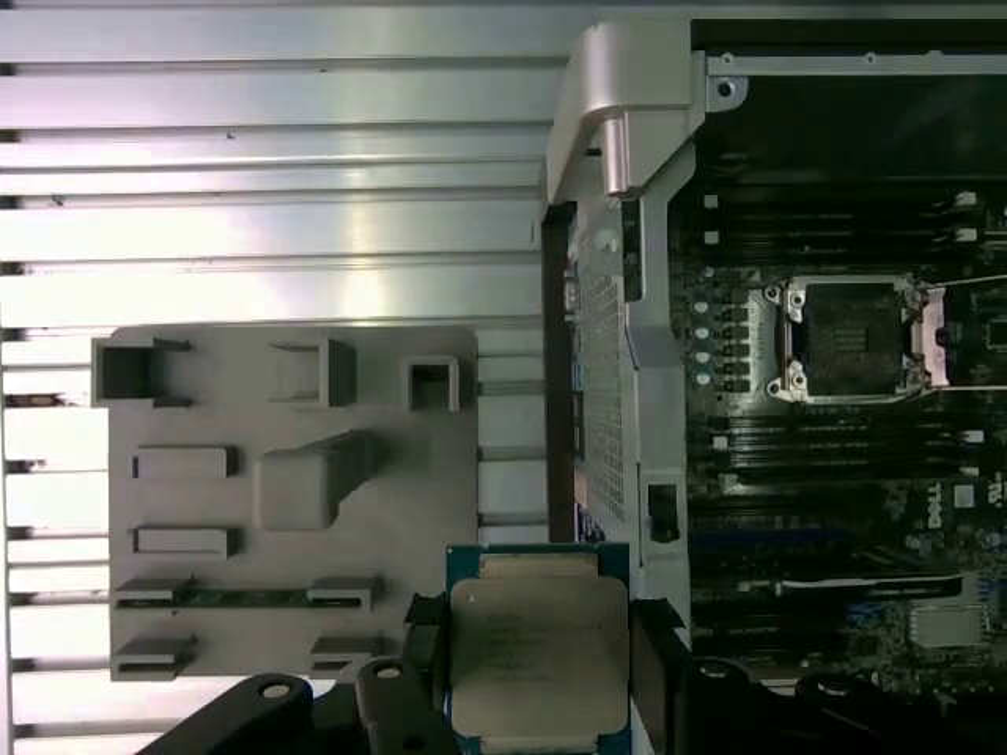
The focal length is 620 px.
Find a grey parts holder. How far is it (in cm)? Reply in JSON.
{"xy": [277, 527], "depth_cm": 23.2}
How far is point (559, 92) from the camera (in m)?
0.378
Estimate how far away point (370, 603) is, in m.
0.347
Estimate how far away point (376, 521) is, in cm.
37.1
